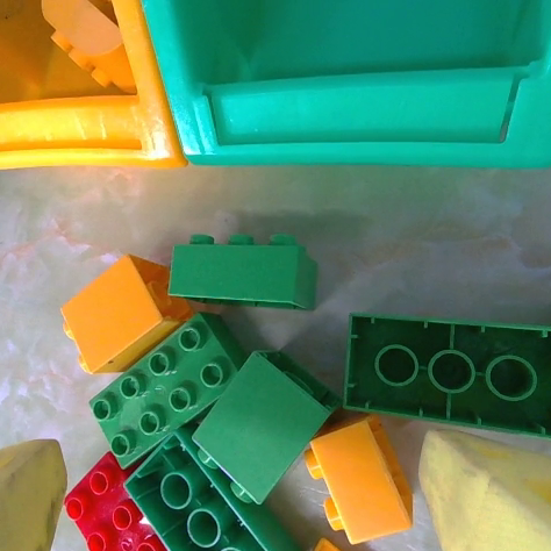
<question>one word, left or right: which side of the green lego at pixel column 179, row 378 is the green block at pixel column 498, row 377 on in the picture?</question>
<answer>Right</answer>
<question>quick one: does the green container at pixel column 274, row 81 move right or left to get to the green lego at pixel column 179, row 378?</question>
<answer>Left</answer>
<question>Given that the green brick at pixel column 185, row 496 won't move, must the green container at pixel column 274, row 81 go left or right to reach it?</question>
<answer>Left</answer>
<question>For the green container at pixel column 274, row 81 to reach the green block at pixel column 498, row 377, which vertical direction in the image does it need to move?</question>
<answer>Down</answer>
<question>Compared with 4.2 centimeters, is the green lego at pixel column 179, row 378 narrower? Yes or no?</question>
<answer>Yes</answer>
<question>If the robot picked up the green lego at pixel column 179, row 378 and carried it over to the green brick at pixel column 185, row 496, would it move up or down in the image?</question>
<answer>Down</answer>
